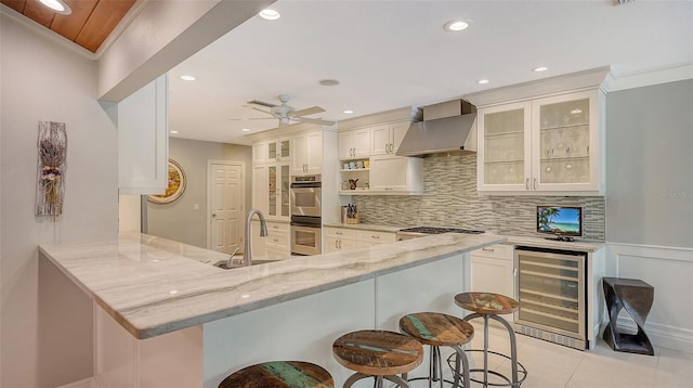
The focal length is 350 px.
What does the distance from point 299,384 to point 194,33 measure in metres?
1.30

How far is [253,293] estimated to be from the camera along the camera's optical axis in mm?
1107

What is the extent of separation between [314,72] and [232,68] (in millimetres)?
684

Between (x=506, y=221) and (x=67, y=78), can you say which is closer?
(x=67, y=78)

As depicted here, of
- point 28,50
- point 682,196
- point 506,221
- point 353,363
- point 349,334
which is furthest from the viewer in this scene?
point 506,221

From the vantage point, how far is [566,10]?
201cm

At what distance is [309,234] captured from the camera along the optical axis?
17.2 feet

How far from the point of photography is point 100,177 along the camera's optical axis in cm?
233

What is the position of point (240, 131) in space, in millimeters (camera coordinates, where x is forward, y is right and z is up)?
(5930, -1787, 1054)

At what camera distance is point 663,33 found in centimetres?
233

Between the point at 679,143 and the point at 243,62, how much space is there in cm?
374

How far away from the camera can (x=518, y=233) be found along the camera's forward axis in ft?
12.4

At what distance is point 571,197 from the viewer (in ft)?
11.5

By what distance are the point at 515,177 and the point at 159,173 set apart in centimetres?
329

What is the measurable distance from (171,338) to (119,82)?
1.46 m

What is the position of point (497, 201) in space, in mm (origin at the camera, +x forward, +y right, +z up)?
(3969, 1711, -80)

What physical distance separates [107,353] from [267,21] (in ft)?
7.27

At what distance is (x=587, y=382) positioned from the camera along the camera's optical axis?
250cm

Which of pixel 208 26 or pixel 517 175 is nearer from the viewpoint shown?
pixel 208 26

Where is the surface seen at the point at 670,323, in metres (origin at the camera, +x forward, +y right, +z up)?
(3.08, 2.85, -1.14)

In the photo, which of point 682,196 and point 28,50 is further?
point 682,196

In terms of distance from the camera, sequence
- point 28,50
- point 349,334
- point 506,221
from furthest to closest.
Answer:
point 506,221 > point 28,50 > point 349,334

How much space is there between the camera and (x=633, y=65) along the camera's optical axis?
9.67 ft
